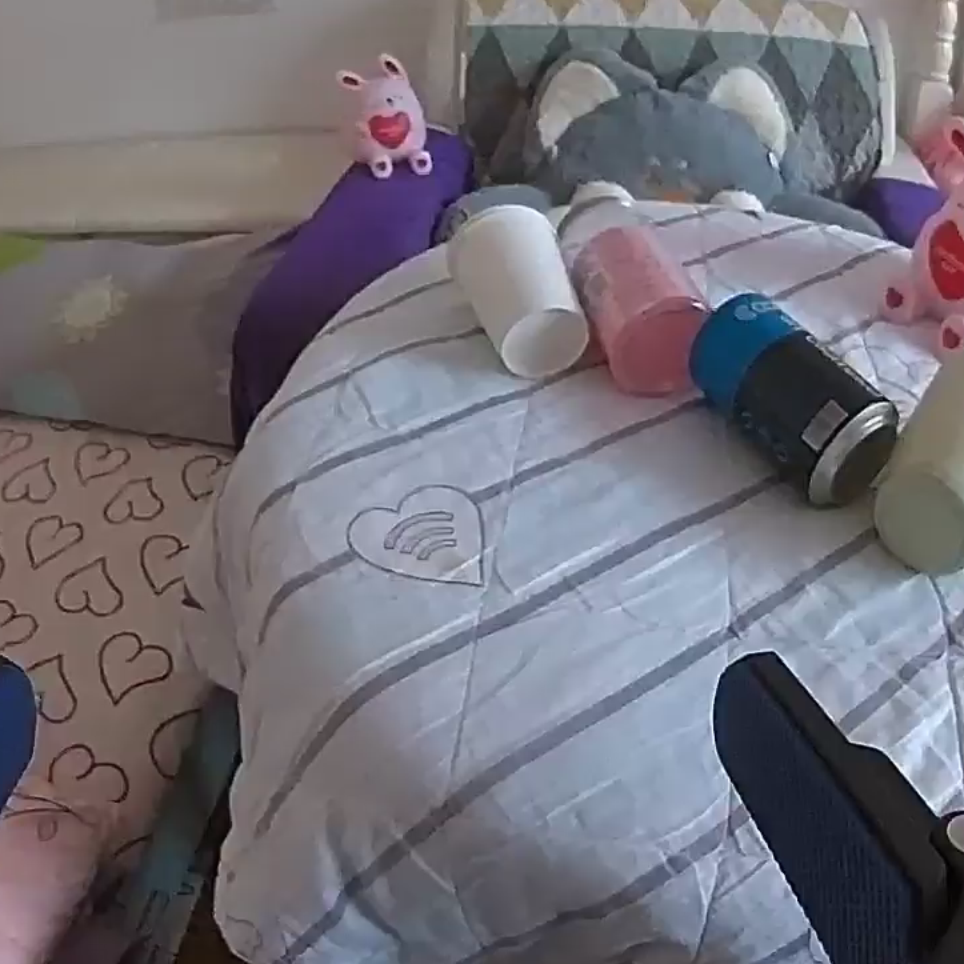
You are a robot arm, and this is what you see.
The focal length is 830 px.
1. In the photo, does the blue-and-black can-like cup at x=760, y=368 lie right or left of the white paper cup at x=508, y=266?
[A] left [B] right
[B] right
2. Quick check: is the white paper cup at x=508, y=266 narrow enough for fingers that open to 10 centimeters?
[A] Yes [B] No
[A] Yes
